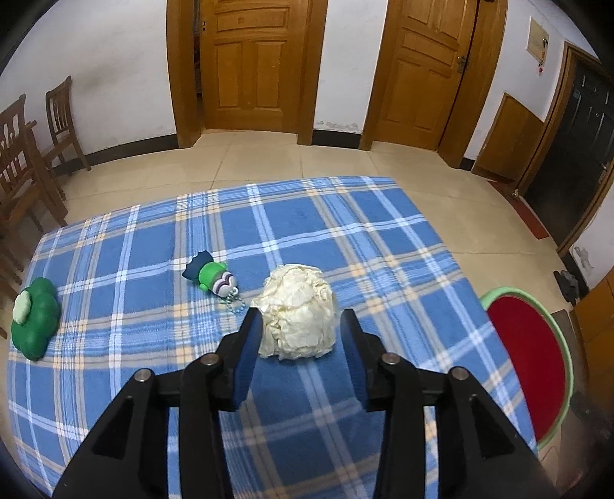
How far away does the spot at (412, 213) sit from the point where this was shot? Answer in inches. Answer in a sentence. The camera sees the spot at (412, 213) at a depth of 10.5 in.
depth of the spot at (282, 329)
Answer in inches. Answer in a sentence. The range from the camera to the spot at (282, 329) is 5.1 in.
I'd like the distance from the camera to the spot at (461, 349). Answer in inches. Answer in a sentence. The spot at (461, 349) is at a depth of 6.2 in.
